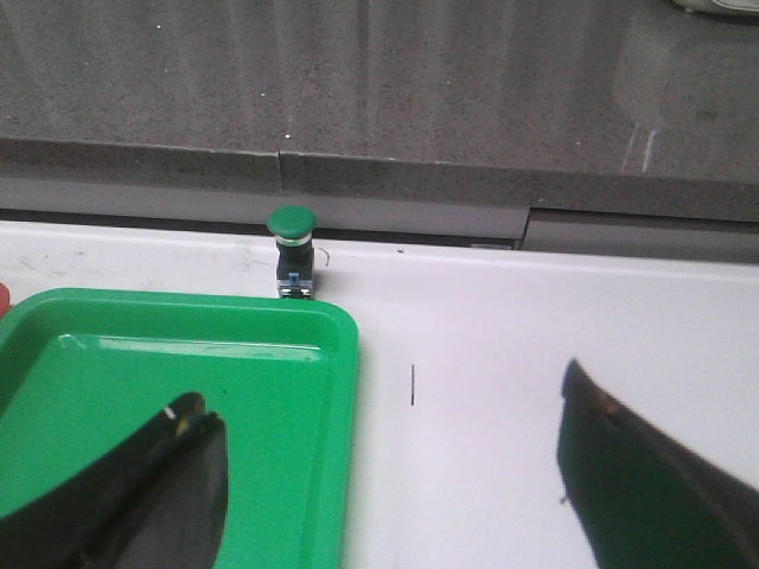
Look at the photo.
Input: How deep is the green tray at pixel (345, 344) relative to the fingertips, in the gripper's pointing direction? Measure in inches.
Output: 11 inches
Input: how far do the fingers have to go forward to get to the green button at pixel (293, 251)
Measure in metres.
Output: 0.34 metres
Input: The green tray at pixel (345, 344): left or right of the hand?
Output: Left
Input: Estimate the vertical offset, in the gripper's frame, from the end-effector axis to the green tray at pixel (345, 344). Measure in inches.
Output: 5 inches down
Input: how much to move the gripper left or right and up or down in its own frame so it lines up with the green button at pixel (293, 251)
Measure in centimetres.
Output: 7 centimetres to the left; 8 centimetres down
